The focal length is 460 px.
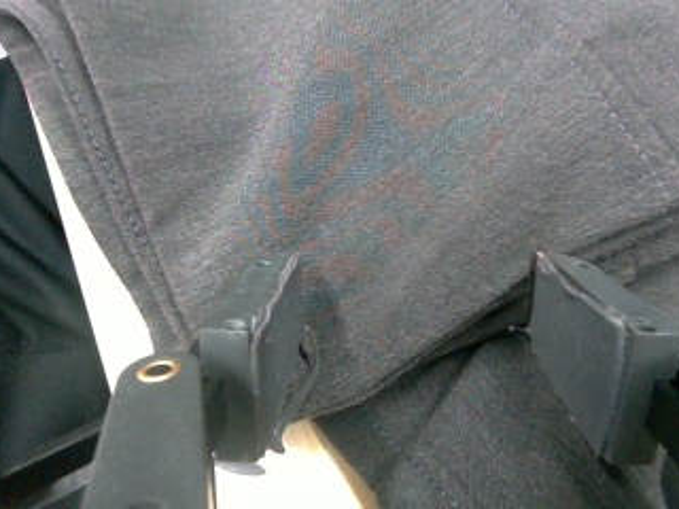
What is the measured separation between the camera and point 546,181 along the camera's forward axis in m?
0.113

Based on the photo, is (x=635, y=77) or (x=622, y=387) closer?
(x=622, y=387)

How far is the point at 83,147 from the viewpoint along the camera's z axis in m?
0.148

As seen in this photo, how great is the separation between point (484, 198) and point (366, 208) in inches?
1.30

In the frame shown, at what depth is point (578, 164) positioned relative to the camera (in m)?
0.112

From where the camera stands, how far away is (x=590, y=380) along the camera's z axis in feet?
0.240

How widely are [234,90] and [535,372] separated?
0.135 m

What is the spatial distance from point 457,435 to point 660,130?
0.302ft

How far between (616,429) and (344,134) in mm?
104

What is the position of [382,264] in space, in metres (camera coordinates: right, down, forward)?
(0.011, 0.002, 0.119)

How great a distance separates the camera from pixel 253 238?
0.427 ft

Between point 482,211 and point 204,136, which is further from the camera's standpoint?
point 204,136

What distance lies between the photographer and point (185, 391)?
2.49 inches

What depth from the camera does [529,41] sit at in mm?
139

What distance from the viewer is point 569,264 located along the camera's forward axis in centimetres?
8.6

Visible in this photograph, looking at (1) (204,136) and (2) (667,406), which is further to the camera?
(1) (204,136)

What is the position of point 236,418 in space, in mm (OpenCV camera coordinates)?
(-16, 26, 73)

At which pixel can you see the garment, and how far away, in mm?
(404,136), 139 mm
